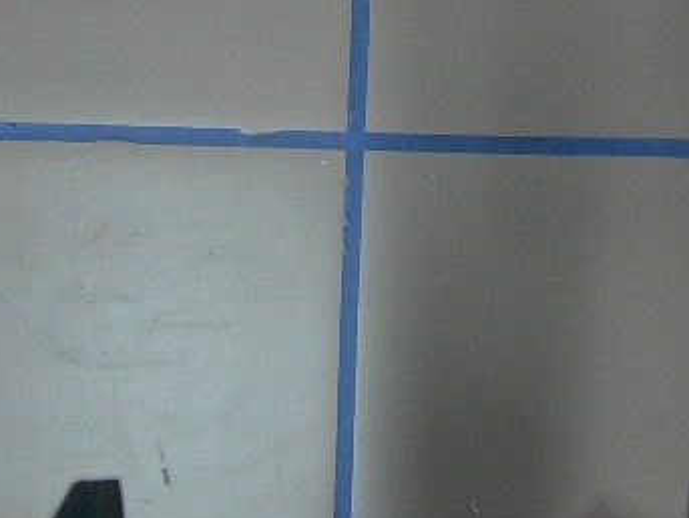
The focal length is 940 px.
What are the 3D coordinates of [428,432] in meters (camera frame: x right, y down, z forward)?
(0.047, 0.098, 0.529)

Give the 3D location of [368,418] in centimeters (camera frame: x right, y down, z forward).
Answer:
(1.4, 9.0, 52.8)

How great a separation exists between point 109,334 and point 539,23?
290 millimetres

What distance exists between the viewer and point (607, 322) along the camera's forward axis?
52.0 centimetres

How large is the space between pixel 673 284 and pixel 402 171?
161 mm

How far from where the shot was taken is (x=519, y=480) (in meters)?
0.531

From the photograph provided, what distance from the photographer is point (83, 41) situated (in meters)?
0.507

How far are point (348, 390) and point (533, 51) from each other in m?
0.211

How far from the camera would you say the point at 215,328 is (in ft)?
1.720

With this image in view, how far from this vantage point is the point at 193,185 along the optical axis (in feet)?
1.691

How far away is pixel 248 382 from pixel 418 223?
5.13 inches

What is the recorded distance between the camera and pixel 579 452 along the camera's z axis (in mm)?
528

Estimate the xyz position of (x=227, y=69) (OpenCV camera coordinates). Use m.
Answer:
(-0.063, -0.102, 0.508)

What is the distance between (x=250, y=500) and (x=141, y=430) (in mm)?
74

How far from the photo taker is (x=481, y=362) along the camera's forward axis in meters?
0.523

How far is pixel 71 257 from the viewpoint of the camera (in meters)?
0.521

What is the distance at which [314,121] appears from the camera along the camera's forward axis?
0.510m

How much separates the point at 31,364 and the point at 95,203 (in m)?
0.099
